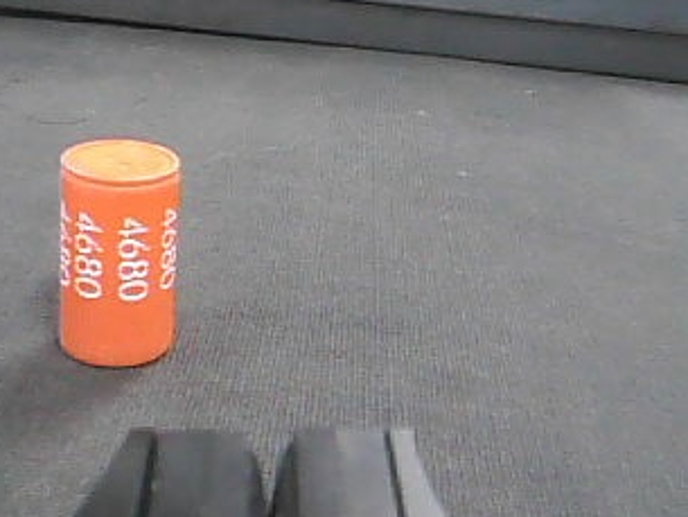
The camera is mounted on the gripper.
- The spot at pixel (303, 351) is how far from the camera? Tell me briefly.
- Looks like 47.0 cm.
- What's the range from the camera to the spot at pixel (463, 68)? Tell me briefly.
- About 92.2 cm.
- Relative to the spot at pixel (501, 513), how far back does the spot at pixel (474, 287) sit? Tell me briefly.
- By about 15.9 cm.
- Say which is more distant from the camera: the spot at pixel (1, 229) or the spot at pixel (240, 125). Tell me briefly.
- It's the spot at pixel (240, 125).
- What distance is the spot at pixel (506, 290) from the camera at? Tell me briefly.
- 54.9 cm from the camera.
